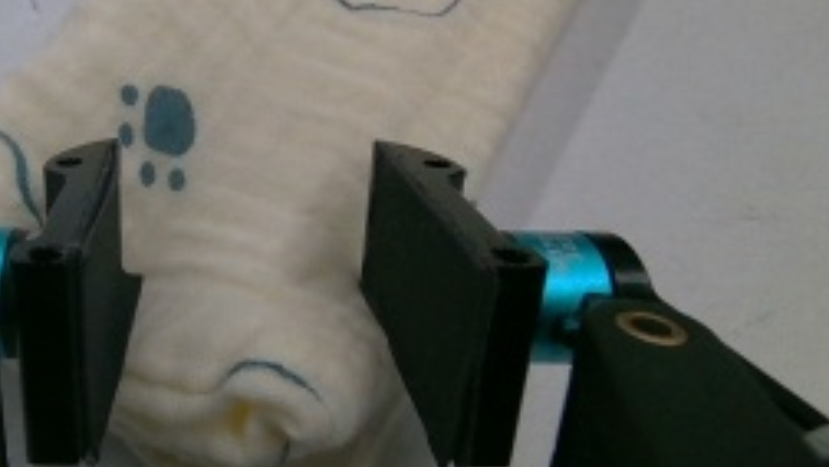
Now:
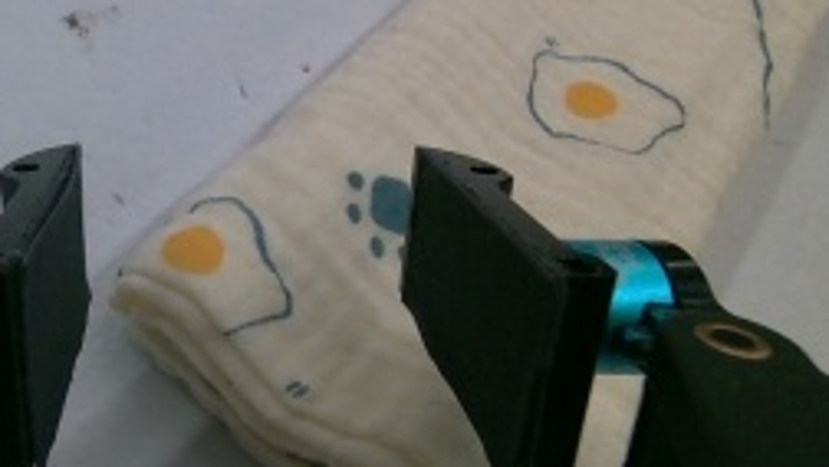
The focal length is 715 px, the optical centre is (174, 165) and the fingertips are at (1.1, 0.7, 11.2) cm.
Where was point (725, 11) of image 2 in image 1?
out of view
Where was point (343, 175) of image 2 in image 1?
[116, 90]
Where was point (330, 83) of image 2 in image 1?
out of view
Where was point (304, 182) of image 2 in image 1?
[72, 102]
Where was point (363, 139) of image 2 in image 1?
[141, 43]
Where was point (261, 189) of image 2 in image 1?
[25, 114]
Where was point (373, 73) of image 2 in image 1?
out of view
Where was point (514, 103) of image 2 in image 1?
out of view
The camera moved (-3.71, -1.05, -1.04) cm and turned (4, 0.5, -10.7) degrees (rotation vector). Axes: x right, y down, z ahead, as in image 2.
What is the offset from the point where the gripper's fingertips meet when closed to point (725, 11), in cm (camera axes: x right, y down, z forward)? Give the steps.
Match in image 1: out of view, so can't triangulate
Depth ≈ 18.0 cm
Right of the camera ≈ 14.1 cm
Down from the camera ≈ -3.9 cm
Offset = (right, down, depth) - fingertips = (14.1, -3.9, 18.0) - (1.1, 0.7, 11.2) = (13.0, -4.6, 6.8) cm
Is that point where the fingertips would close? no
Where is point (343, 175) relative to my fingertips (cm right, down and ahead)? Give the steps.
Match in image 1: (116, 90)
Lens distortion: small
Corrected for the turn = (116, 90) rotated by (-4, -0.5, 10.7) degrees = (120, 130)
Parallax in x = 120 - 343 = -223 px
Pixels from centre = 120 - 174 = -54 px
Depth = (focal length * move right - pixels from centre * move ahead) / parallax = (715 * (-3.71) - (-54) * (-1.04)) / (-223) = (-2652.65 - 56.16) / (-223) = -2708.81 / (-223) = 12.1 cm
Right of the camera = (x - centre x) * depth / focal length = (343 - 174) * 12.1 / 715 = 2.9 cm
Down from the camera = (y - centre y) * depth / focal length = (175 - 165) * 12.1 / 715 = 0.2 cm
Offset = (right, down, depth) - fingertips = (2.9, 0.2, 12.1) - (1.1, 0.7, 11.2) = (1.8, -0.5, 0.9) cm
Is that point where the fingertips would close? maybe
